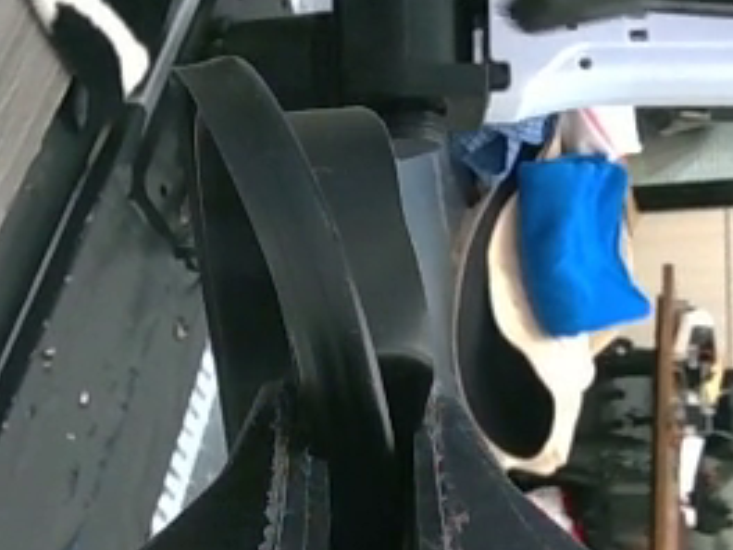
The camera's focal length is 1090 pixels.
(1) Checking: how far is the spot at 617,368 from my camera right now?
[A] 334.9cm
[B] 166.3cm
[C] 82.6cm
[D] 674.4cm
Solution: A
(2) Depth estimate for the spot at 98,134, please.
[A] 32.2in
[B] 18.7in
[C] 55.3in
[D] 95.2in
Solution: B
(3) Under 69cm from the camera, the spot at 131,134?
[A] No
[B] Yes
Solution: B
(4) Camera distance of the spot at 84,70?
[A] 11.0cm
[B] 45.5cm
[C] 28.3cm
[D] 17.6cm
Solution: B
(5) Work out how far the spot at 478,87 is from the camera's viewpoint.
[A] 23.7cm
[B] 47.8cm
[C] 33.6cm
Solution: B
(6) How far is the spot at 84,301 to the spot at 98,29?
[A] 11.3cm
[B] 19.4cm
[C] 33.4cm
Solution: A
